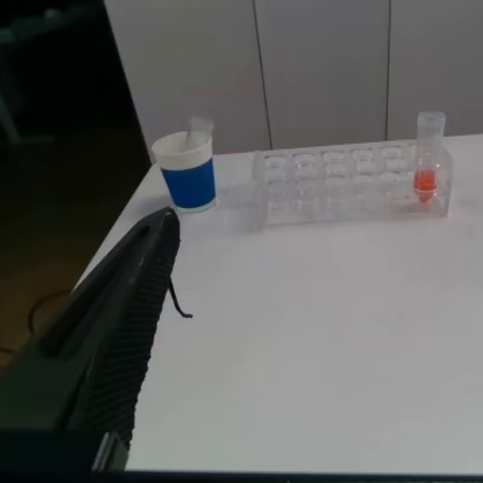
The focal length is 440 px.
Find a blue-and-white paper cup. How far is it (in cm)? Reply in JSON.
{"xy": [184, 156], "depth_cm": 53.8}
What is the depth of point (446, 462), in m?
0.296
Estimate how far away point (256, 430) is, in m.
0.327
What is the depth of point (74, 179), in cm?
256.4
